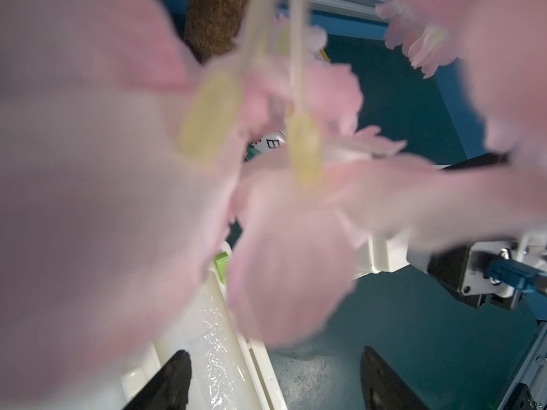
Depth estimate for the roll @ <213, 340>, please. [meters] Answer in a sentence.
It's about 0.170 m away.

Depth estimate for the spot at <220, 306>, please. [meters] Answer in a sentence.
It's about 0.177 m away.

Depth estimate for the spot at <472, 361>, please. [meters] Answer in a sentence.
It's about 0.388 m away.

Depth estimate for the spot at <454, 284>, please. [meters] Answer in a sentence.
It's about 0.115 m away.

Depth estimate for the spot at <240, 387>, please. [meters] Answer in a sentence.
It's about 0.168 m away.

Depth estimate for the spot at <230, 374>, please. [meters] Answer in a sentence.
It's about 0.168 m away.

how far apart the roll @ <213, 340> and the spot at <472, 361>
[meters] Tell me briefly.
~0.485 m

